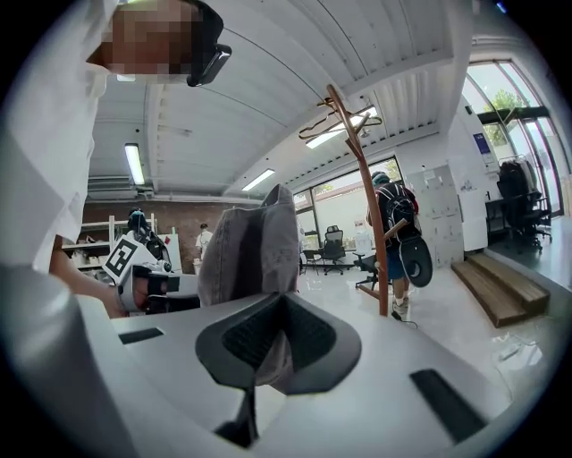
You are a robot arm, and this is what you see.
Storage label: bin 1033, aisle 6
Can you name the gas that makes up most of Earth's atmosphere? Nitrogen
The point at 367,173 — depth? In camera coordinates, the point at 367,173 has a depth of 1.3 feet.
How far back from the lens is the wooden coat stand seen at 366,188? The wooden coat stand seen at 366,188 lies at roughly 1.3 feet from the camera.
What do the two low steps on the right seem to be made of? Wood, it seems
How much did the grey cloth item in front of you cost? Can't tell from the photo
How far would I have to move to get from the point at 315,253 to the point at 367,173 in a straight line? Taking depth into account, the point at 315,253 and the point at 367,173 are 10.4 feet apart.
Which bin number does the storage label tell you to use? Bin 1033
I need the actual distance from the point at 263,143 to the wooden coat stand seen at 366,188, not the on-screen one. Taking depth into account, the point at 263,143 and the wooden coat stand seen at 366,188 are 8.5 feet apart.
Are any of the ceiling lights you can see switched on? Yes, some of the ceiling lights are on.
